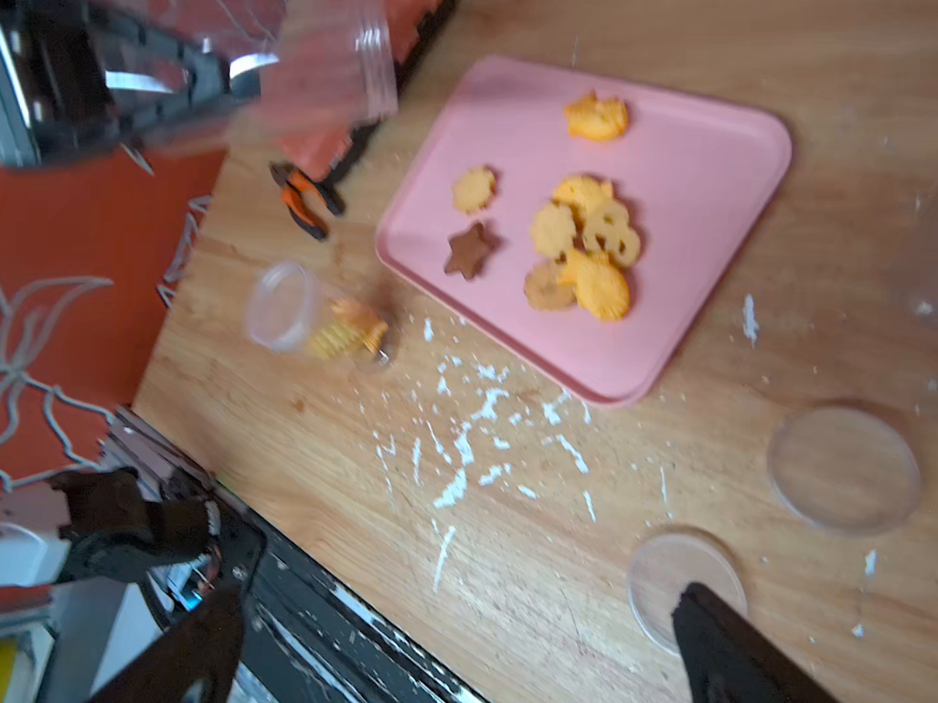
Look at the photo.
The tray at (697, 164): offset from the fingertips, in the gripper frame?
Right 17.2 centimeters, up 5.9 centimeters, forward 29.2 centimeters.
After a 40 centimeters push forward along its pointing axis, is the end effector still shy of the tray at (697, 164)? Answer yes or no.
No.
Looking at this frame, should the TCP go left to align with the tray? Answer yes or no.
No.
